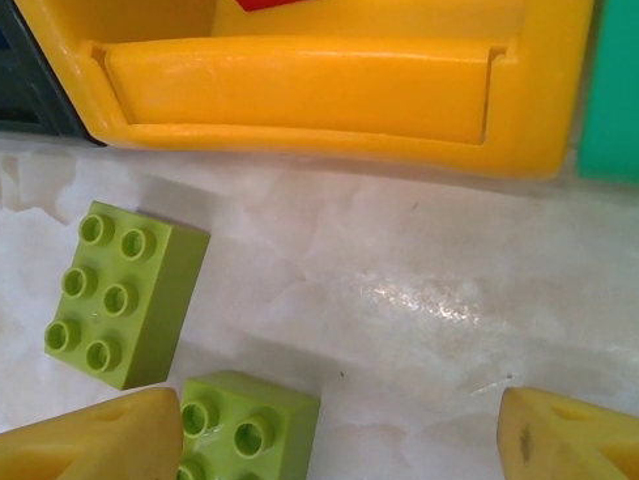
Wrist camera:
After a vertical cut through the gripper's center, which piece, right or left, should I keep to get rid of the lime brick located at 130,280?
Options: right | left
right
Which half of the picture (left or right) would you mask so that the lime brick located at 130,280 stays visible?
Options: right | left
right
